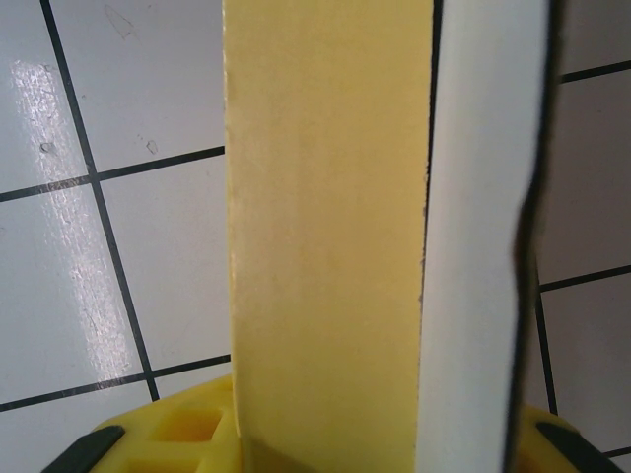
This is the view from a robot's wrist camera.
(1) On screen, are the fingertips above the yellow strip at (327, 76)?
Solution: No.
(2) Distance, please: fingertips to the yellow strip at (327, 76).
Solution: 7.0 cm.
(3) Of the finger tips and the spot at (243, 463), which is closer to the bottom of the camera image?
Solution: The spot at (243, 463).
